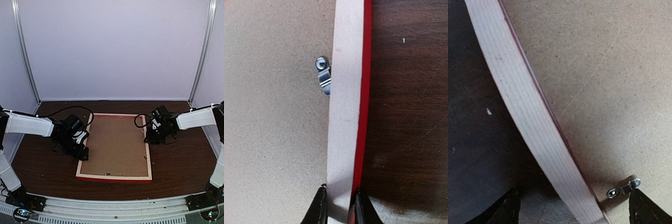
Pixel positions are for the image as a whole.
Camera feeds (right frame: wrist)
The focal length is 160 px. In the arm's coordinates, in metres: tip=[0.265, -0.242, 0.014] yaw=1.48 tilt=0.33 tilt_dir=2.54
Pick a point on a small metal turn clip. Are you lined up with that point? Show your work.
Small metal turn clip: pixel (623, 189)
Spot straight below the gripper: (574, 198)
Error right in the image ≈ 0.036 m
Error up in the image ≈ -0.002 m
Image right, in the arm's axes = (cos(yaw), sin(yaw)) = (cos(1.48), sin(1.48)) = (0.091, 0.996)
Image up, in the arm's axes = (-sin(yaw), cos(yaw)) = (-0.996, 0.091)
Move = error right * image right + error up * image up = 0.036 * (0.091, 0.996) + (-0.002) * (-0.996, 0.091) = (0.005, 0.036) m
Goal = tip + move = (0.265, -0.242) + (0.005, 0.036) = (0.270, -0.206) m
Length of the move = sqrt(0.005^2 + 0.036^2) = 0.036 m
Lined up (within 0.02 m)? 0.036 >= 0.02, so no
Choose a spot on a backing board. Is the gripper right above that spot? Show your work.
Backing board: pixel (621, 84)
Spot straight below the gripper: (574, 198)
Error right in the image ≈ 0.029 m
Error up in the image ≈ 0.072 m
Image right, in the arm's axes = (cos(yaw), sin(yaw)) = (cos(1.48), sin(1.48)) = (0.091, 0.996)
Image up, in the arm's axes = (-sin(yaw), cos(yaw)) = (-0.996, 0.091)
Move = error right * image right + error up * image up = 0.029 * (0.091, 0.996) + 0.072 * (-0.996, 0.091) = (-0.069, 0.035) m
Goal = tip + move = (0.265, -0.242) + (-0.069, 0.035) = (0.196, -0.207) m
Length of the move = sqrt((-0.069)^2 + 0.035^2) = 0.077 m
Lined up (within 0.02 m)? 0.077 >= 0.02, so no
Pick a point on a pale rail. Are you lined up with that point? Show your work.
Pale rail: pixel (532, 121)
Spot straight below the gripper: (574, 198)
Error right in the image ≈ -0.022 m
Error up in the image ≈ 0.052 m
Image right, in the arm's axes = (cos(yaw), sin(yaw)) = (cos(1.48), sin(1.48)) = (0.091, 0.996)
Image up, in the arm's axes = (-sin(yaw), cos(yaw)) = (-0.996, 0.091)
Move = error right * image right + error up * image up = -0.022 * (0.091, 0.996) + 0.052 * (-0.996, 0.091) = (-0.054, -0.017) m
Goal = tip + move = (0.265, -0.242) + (-0.054, -0.017) = (0.211, -0.259) m
Length of the move = sqrt((-0.054)^2 + (-0.017)^2) = 0.057 m
Lined up (within 0.02 m)? 0.057 >= 0.02, so no
